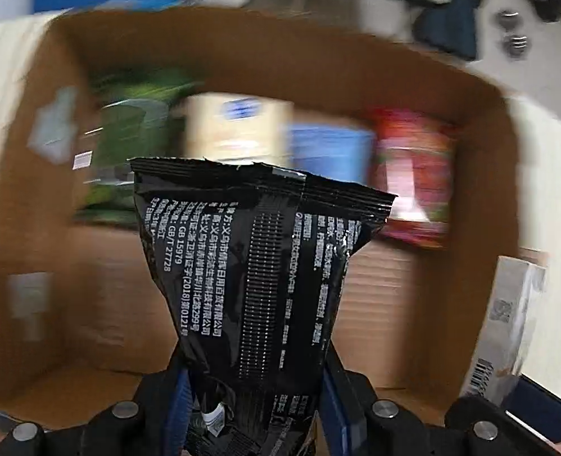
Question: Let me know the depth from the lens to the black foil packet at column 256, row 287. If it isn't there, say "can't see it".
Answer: 8.5 cm

